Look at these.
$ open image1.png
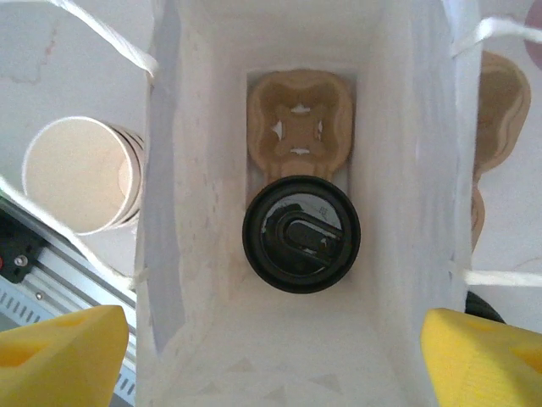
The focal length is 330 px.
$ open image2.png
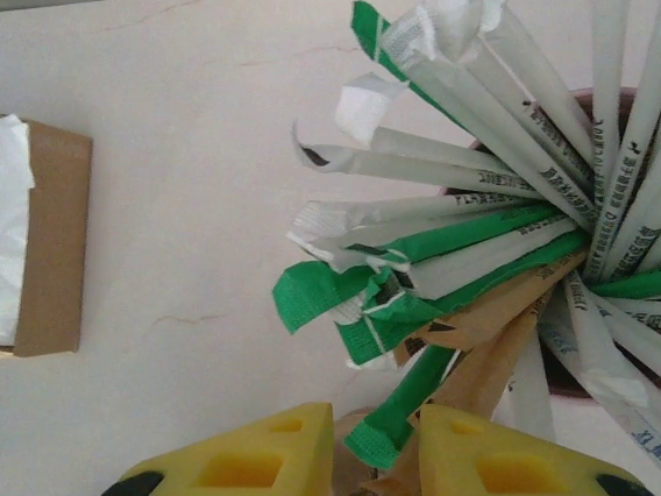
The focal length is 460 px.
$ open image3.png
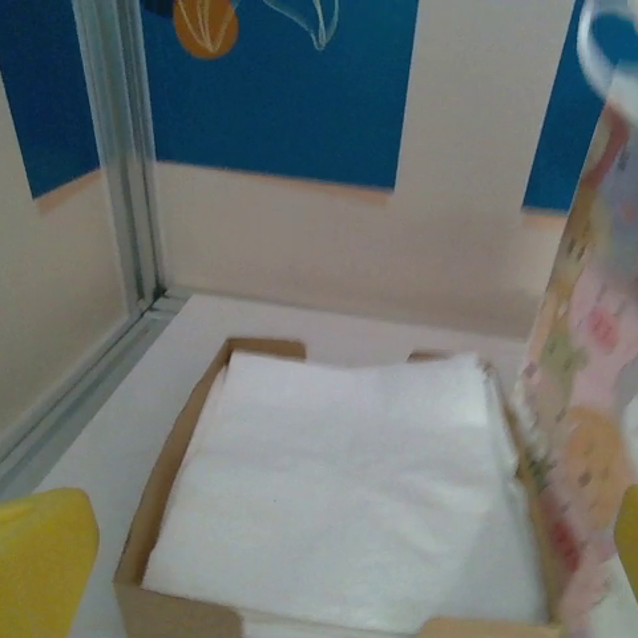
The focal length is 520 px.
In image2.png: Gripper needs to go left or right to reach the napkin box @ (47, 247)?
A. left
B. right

A. left

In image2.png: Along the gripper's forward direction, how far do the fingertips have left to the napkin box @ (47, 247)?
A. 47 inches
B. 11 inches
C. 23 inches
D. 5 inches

B. 11 inches

